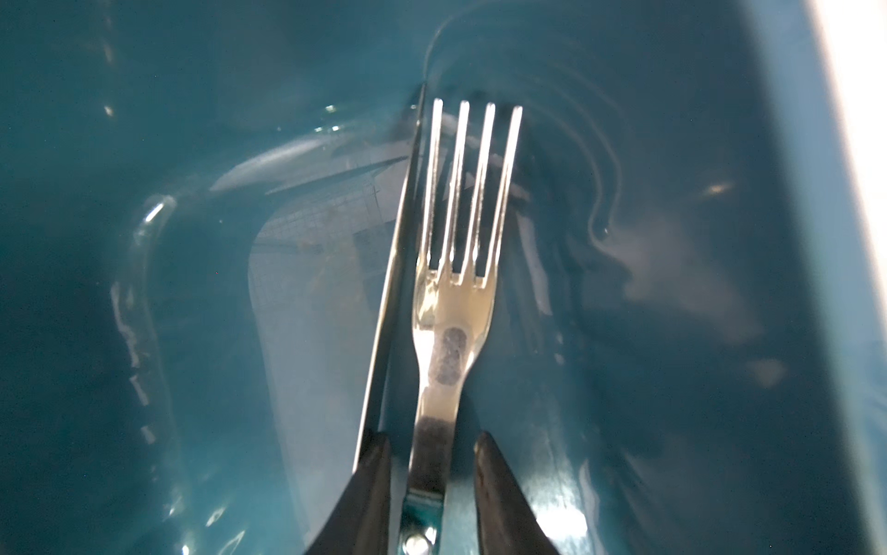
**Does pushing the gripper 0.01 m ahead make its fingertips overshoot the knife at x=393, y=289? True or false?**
false

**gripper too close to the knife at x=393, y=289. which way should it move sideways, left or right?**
right

